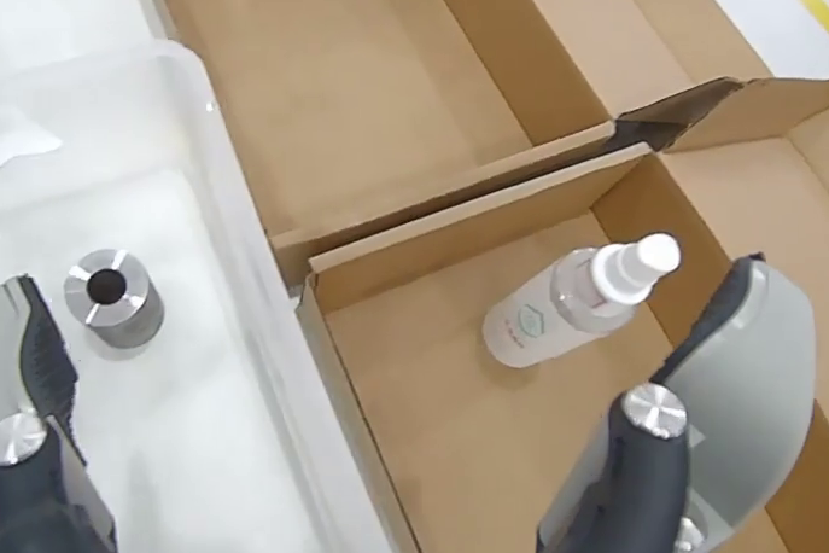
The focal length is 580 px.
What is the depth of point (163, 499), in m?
0.283
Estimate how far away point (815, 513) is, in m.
0.292
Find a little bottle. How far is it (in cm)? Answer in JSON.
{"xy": [573, 301], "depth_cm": 24.4}
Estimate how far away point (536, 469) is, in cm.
31.1
